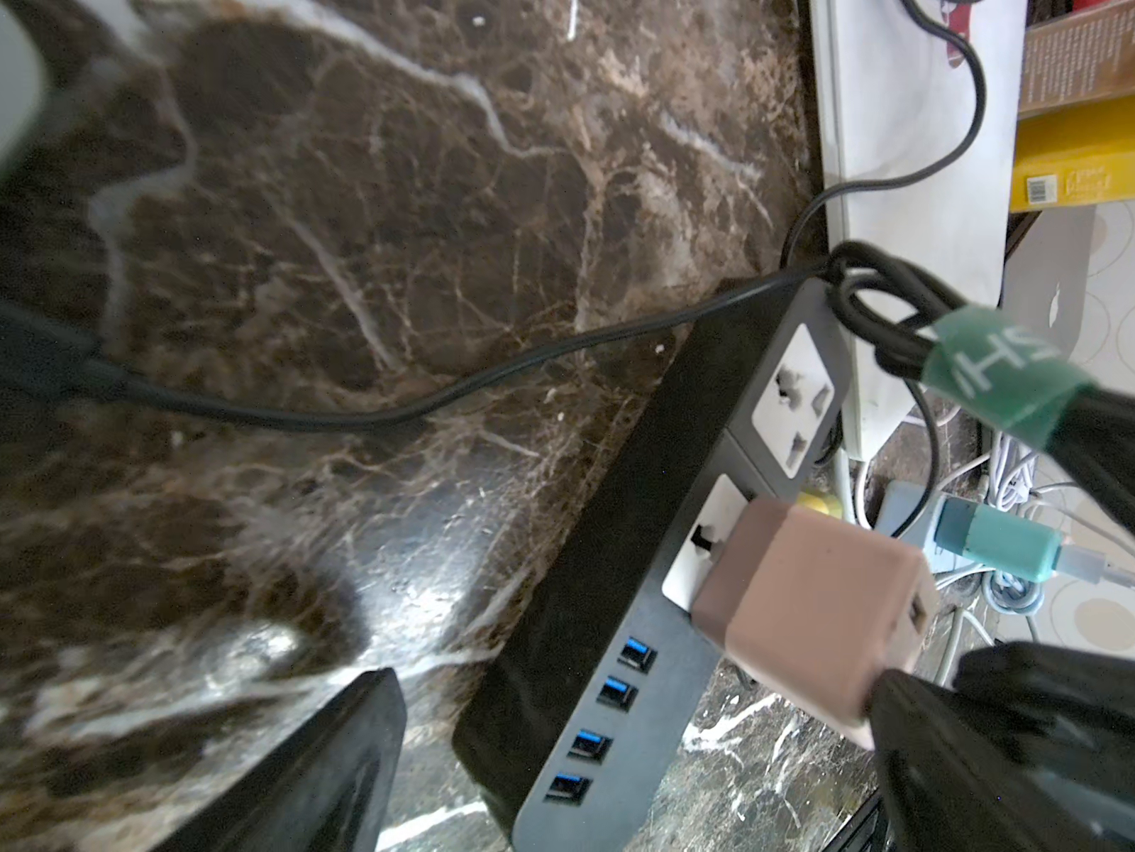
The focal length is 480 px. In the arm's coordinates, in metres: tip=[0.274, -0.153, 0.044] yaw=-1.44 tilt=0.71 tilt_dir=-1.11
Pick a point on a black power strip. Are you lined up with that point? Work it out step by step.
Black power strip: at (576, 717)
Spot straight below the gripper: (550, 615)
Offset right in the image ≈ -0.004 m
Offset up in the image ≈ -0.014 m
Image right, in the arm's axes = (cos(yaw), sin(yaw)) = (cos(-1.44), sin(-1.44)) = (0.130, -0.991)
Image up, in the arm's axes = (-sin(yaw), cos(yaw)) = (0.991, 0.130)
Move = offset right × image right + offset up × image up = -0.004 × (0.130, -0.991) + (-0.014) × (0.991, 0.130) = (-0.014, 0.002) m
New position = tip + move = (0.274, -0.153) + (-0.014, 0.002) = (0.260, -0.151) m
Distance to move = √((-0.014)² + 0.002²) = 0.014 m
Lined up (within 0.02 m)? 0.014 < 0.02, so yes
